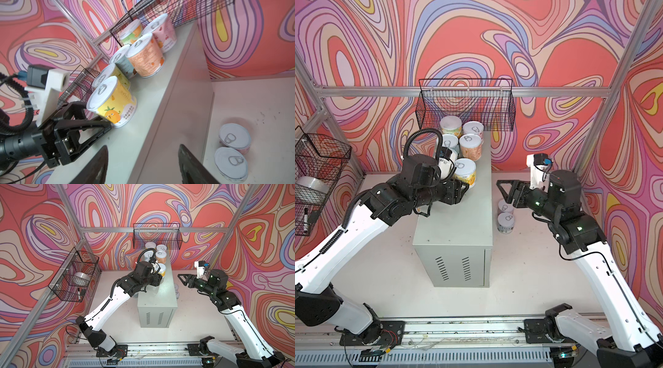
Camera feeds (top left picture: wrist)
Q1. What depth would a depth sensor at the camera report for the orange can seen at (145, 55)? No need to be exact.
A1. Estimated at 215 millimetres.

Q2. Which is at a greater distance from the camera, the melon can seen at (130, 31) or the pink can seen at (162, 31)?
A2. The melon can, it's more distant.

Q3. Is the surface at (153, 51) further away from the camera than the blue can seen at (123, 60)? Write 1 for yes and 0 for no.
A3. 0

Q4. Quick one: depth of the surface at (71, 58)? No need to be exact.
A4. Somewhere near 697 millimetres.

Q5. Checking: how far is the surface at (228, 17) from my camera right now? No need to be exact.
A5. Around 369 millimetres.

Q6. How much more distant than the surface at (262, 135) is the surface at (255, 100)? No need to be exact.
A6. Close to 62 millimetres.

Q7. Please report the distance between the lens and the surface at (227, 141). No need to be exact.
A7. Approximately 324 millimetres.

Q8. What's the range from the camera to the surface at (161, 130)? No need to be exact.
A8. Its depth is about 179 millimetres.

